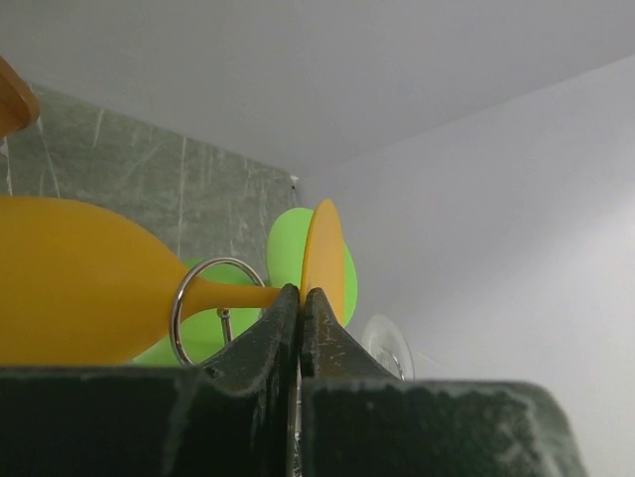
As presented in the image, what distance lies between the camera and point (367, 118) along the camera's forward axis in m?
0.794

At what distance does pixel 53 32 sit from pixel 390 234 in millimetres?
685

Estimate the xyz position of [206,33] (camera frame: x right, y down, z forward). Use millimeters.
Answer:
(-126, -233, 488)

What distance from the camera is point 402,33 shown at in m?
0.562

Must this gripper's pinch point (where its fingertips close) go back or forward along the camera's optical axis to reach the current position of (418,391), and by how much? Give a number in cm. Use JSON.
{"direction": "back", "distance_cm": 11.6}

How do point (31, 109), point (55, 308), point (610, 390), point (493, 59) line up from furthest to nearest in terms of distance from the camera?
point (610, 390) > point (493, 59) > point (31, 109) > point (55, 308)

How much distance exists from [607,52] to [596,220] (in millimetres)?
290

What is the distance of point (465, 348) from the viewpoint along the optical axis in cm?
84.8

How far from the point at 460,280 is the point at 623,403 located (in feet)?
1.125

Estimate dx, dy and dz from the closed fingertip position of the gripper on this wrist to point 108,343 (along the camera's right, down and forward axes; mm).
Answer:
(-74, 21, 10)

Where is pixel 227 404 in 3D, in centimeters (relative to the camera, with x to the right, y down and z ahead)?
(-0.9, 1.6, 4.2)

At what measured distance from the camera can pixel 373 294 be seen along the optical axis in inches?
37.13

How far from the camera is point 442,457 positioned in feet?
0.098

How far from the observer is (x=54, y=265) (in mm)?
154

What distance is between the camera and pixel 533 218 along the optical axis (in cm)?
80.4

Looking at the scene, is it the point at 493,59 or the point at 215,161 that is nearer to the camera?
the point at 493,59

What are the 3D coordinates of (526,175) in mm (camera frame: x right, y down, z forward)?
(401, -121, 812)

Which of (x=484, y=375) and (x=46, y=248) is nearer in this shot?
(x=46, y=248)

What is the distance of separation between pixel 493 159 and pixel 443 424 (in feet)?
2.936

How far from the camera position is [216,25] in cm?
48.0

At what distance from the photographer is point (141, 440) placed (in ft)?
0.101

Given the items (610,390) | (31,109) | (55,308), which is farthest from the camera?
(610,390)

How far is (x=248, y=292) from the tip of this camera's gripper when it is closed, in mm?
27

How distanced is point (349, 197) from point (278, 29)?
512 mm

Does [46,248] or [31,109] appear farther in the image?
[31,109]

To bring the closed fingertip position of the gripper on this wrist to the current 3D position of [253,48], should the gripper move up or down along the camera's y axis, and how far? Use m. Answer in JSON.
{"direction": "up", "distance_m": 0.253}

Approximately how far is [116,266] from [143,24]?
394 mm
